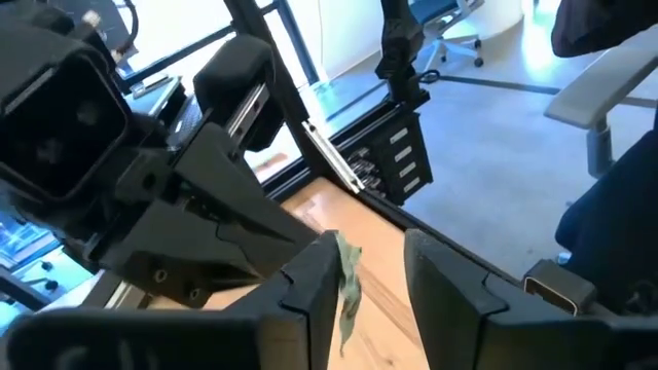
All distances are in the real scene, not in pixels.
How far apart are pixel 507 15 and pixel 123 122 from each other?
2.749 metres

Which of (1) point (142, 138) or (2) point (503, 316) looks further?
(1) point (142, 138)

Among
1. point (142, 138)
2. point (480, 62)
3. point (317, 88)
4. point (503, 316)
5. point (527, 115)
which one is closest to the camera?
point (503, 316)

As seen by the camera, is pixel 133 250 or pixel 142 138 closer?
pixel 133 250

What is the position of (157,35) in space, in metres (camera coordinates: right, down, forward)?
(-1.224, -1.076, 2.314)

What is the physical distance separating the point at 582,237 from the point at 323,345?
783mm

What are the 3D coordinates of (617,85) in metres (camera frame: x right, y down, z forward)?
(0.496, -0.179, 0.571)

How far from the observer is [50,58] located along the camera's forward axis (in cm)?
10.9

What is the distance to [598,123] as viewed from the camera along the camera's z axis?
678 mm

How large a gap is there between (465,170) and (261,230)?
1.531 m

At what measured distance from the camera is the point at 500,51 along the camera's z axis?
2.250m

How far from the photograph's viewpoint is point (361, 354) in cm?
34.4

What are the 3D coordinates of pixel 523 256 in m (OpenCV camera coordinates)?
(0.641, 0.227, 1.104)

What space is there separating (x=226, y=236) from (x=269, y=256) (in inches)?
0.75

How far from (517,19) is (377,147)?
2.414 metres

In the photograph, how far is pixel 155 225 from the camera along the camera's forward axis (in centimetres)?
12.6

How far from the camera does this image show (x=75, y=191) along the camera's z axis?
133 millimetres

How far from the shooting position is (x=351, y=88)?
273.4cm

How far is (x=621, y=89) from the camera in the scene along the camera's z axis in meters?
0.568

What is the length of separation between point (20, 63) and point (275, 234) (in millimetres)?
101

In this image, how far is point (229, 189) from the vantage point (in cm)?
14.1

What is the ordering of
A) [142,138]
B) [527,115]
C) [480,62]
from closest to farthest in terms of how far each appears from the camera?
[142,138], [527,115], [480,62]

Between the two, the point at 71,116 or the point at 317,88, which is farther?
the point at 317,88
